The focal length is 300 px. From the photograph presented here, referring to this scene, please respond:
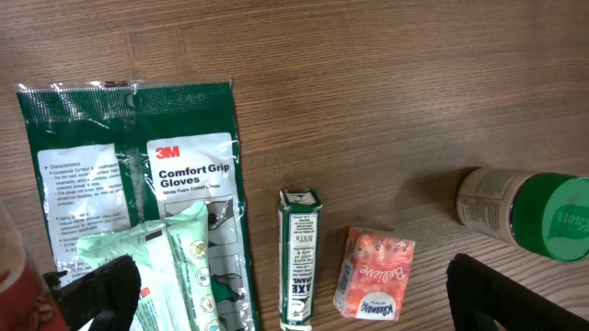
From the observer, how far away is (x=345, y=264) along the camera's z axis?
0.260 m

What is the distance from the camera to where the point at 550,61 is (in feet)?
1.015

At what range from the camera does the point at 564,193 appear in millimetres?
216

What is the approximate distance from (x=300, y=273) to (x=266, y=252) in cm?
4.0

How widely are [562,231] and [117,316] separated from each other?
0.283 meters

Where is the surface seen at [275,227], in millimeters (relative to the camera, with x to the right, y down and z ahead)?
(-17, 52, 255)

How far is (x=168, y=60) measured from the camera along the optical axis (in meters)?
0.226

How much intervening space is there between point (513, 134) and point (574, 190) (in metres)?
0.102

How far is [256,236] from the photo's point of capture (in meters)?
0.251

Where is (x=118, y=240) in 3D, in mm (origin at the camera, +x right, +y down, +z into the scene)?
(-115, 48, 192)

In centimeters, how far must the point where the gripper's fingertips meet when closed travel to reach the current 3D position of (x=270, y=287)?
17.8

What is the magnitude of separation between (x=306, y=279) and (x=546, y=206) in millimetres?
182

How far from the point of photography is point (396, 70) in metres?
0.269

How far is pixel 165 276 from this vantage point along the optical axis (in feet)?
0.623

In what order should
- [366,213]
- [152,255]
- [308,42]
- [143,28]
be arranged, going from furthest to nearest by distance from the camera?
[366,213] → [308,42] → [143,28] → [152,255]

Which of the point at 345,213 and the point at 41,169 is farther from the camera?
the point at 345,213

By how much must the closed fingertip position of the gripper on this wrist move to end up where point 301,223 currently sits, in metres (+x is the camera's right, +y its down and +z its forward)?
(0.005, 0.010, 0.130)

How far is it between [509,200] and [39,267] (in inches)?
14.23

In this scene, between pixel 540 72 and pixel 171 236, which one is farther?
pixel 540 72

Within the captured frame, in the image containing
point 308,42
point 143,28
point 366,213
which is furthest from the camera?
point 366,213

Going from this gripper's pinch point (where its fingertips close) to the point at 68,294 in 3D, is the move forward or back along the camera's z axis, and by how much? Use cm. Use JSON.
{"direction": "back", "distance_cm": 2.8}

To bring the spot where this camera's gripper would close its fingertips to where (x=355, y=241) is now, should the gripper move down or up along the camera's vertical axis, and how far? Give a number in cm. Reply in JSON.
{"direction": "down", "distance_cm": 2.9}

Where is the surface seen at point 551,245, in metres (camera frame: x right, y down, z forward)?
(0.189, 0.059, 0.217)

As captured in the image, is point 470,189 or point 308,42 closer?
point 308,42

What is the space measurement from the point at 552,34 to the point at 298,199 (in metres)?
0.319

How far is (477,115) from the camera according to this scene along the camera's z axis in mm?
293

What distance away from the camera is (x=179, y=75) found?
228 millimetres
